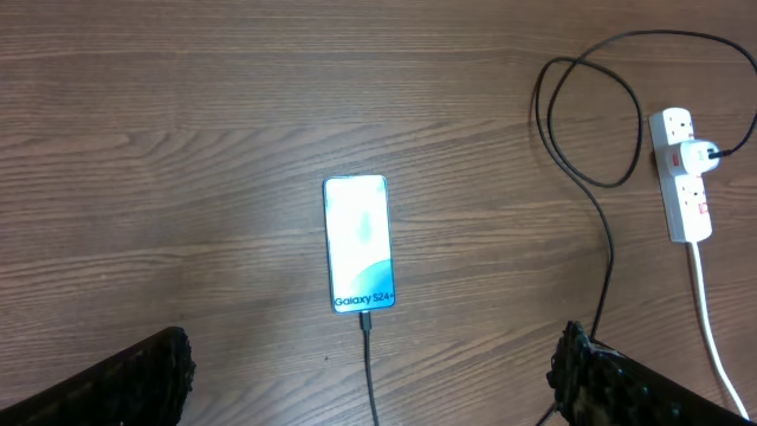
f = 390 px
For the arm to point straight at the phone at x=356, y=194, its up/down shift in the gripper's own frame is 11 cm down.
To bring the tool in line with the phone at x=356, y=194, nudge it left.
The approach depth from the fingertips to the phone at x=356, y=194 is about 35 cm.
